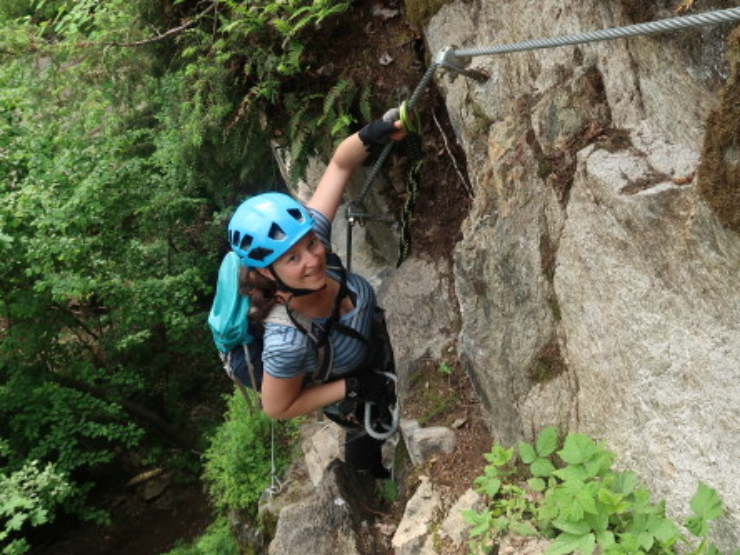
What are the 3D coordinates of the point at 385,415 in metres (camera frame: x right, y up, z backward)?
(0.13, -1.20, -5.90)

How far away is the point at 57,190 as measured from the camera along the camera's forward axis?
9504mm

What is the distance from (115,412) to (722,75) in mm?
9953

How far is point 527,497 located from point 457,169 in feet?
9.99

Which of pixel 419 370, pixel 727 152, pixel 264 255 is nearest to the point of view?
pixel 727 152

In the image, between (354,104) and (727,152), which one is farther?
(354,104)

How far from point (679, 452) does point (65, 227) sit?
849 cm

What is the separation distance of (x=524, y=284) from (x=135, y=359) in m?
9.37

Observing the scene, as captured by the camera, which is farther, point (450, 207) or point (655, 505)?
point (450, 207)

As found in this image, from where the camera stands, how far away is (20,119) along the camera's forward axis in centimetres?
972

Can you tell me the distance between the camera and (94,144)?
9.86 m

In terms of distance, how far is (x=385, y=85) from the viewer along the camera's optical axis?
5999 mm

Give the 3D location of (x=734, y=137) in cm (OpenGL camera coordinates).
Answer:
(152, 59, -285)

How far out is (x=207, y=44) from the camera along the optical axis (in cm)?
670

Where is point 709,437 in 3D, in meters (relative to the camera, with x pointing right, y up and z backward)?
(1.50, -0.71, -3.07)

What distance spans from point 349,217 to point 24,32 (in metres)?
5.62

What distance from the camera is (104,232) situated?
400 inches

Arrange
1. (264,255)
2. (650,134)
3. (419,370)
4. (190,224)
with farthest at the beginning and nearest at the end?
(190,224) → (419,370) → (264,255) → (650,134)

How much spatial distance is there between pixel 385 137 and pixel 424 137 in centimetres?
129

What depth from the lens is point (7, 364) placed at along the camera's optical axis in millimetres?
10250

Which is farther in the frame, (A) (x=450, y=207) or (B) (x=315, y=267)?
(A) (x=450, y=207)

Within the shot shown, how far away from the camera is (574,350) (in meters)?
3.82

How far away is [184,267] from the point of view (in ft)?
35.8
